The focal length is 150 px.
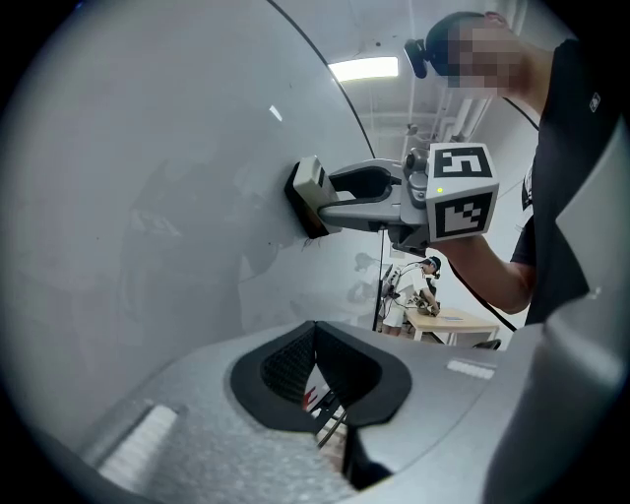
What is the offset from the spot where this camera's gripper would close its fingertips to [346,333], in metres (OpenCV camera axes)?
(0.012, -0.002, -0.025)

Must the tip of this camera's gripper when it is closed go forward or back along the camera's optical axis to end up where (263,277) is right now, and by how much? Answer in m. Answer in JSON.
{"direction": "forward", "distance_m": 0.045}

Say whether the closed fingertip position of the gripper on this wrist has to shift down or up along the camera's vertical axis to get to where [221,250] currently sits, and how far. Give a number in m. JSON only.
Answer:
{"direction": "up", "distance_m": 0.053}

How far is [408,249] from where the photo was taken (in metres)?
0.200

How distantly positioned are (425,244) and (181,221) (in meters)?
0.251

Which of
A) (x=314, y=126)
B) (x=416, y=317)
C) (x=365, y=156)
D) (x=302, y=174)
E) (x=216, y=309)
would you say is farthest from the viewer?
(x=416, y=317)

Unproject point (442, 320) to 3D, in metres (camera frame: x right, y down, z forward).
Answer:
(1.468, 0.810, 1.315)

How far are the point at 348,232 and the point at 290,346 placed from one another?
32.1cm

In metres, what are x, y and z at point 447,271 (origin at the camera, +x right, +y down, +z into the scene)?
(3.153, 0.494, 2.855)

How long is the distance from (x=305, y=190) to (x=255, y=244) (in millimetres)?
84

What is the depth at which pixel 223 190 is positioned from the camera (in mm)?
117

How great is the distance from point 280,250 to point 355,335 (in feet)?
0.412

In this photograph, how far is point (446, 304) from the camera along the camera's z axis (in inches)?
105.16

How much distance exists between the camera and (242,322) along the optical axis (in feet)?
0.439

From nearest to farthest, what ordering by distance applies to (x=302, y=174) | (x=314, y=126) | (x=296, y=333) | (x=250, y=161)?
1. (x=296, y=333)
2. (x=250, y=161)
3. (x=302, y=174)
4. (x=314, y=126)

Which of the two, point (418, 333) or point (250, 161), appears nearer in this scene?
point (250, 161)

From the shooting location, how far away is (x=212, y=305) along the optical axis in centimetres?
11.0

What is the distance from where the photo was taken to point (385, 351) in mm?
63

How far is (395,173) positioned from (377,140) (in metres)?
3.136

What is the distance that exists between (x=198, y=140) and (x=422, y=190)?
0.219m

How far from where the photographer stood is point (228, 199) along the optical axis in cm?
12.2

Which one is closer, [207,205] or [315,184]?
[207,205]

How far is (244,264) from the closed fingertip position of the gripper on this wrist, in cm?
9.1

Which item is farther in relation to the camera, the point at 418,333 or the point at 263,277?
the point at 418,333

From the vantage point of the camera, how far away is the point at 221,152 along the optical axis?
10.9 centimetres

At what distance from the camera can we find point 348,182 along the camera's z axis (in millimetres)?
210

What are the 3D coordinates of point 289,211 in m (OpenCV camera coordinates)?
(-0.033, -0.051, 0.186)
